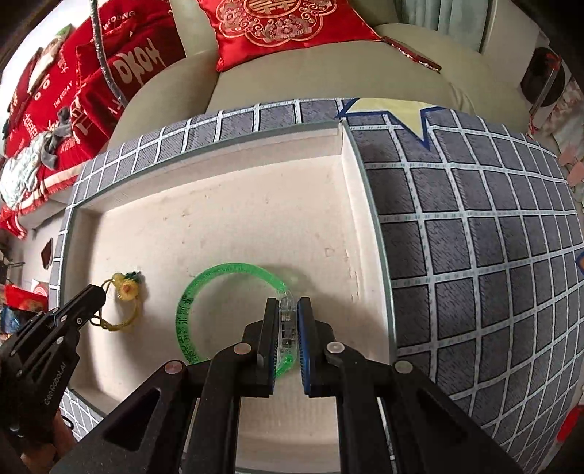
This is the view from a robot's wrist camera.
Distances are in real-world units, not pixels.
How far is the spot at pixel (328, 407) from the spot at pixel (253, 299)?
The distance of the spot at pixel (328, 407) from the spot at pixel (253, 299) is about 8.4 centimeters.
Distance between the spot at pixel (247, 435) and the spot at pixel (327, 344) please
The 3D distance between the spot at pixel (247, 435) and the spot at pixel (327, 344) comes to 10.5 centimeters.
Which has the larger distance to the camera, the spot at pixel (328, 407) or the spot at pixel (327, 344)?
Of the spot at pixel (328, 407) and the spot at pixel (327, 344), the one sitting further away is the spot at pixel (328, 407).
